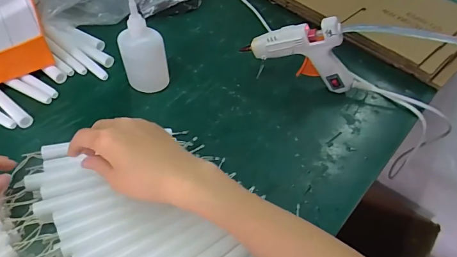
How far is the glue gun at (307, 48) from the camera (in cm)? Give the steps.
Edge pixels: (243, 48), (353, 81)
Real size ≈ 14.9 cm
Apparent size = √((353 − 243)² + (81 − 48)²) = 115 px
Focal length ≈ 360 px
Depth = focal length × real size / apparent size = 360 × 14.9 / 115 = 46.6 cm
